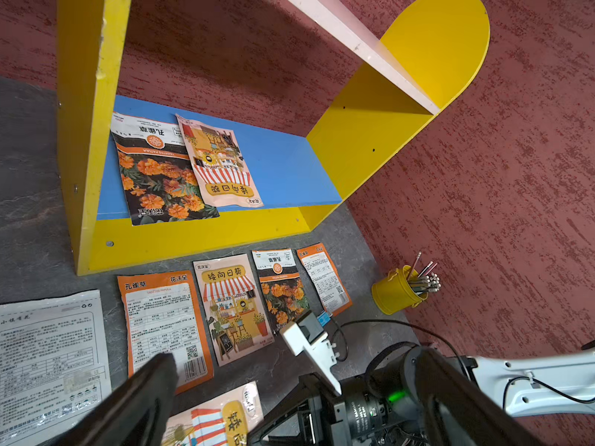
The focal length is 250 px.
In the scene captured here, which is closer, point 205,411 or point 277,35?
point 205,411

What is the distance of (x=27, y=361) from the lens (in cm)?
27.7

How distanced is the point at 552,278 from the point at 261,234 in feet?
2.283

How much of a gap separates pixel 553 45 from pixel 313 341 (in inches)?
32.78

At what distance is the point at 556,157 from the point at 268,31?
723 millimetres

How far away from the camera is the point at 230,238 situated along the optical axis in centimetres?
52.8

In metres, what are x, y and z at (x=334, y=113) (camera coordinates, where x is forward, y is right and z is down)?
(0.619, 0.090, -0.253)

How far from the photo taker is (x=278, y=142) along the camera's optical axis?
0.581 m

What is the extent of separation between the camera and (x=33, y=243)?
0.336 meters

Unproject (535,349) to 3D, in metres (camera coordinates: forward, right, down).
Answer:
(0.627, 0.587, 0.292)

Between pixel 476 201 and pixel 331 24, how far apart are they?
685mm

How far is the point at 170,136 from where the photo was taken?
386 mm

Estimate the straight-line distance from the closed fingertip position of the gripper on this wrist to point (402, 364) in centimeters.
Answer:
22.0

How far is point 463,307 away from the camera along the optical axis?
2.399ft

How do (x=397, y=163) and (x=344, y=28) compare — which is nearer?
(x=344, y=28)

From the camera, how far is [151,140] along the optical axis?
0.360m

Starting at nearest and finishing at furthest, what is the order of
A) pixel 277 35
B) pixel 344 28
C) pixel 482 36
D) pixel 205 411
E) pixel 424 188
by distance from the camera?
pixel 344 28 → pixel 205 411 → pixel 482 36 → pixel 277 35 → pixel 424 188

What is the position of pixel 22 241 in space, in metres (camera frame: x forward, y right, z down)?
(0.331, -0.368, 0.023)

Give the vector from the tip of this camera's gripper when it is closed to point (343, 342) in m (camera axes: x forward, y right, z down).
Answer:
(0.481, 0.105, 0.205)

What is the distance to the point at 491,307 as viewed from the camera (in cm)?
68.6

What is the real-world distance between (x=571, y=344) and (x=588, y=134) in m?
0.444

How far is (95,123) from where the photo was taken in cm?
19.1

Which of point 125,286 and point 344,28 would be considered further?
point 125,286

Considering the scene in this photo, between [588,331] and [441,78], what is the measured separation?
2.023ft

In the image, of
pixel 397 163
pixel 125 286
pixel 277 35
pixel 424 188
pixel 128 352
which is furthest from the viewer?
pixel 397 163

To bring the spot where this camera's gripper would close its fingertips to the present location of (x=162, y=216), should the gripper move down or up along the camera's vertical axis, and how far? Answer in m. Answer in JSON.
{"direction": "up", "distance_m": 0.058}

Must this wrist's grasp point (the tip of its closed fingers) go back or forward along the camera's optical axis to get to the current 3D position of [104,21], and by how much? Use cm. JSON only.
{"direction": "forward", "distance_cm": 5.1}
